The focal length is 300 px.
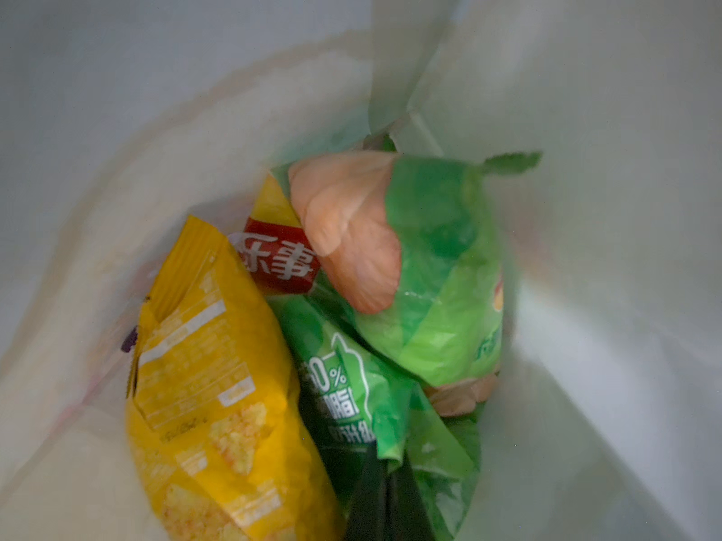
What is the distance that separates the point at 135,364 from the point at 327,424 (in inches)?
3.23

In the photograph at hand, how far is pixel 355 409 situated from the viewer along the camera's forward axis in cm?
10.1

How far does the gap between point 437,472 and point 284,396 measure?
5.7cm

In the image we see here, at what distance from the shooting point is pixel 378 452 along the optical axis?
0.084 meters

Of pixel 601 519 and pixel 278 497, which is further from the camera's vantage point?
pixel 601 519

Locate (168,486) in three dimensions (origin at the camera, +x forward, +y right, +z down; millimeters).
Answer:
(111, -69, 73)

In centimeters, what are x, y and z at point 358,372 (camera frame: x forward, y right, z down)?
(10.4, 0.0, 3.3)

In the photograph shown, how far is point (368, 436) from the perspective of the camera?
0.098 metres

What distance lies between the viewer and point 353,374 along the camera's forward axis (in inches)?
4.10

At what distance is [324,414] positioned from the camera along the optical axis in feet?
0.358

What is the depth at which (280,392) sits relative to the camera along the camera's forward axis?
0.357ft

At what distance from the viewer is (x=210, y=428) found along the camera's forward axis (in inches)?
4.35

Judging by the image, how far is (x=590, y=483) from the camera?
14.1cm

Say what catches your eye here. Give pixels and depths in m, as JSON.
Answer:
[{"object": "green snack packet", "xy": [354, 389], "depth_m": 0.103}, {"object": "yellow packet", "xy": [210, 374], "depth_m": 0.116}]

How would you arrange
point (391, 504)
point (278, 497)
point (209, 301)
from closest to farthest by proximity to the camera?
point (391, 504) → point (278, 497) → point (209, 301)

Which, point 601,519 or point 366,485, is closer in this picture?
point 366,485

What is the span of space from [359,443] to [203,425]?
0.057 meters

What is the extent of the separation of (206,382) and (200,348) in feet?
0.041
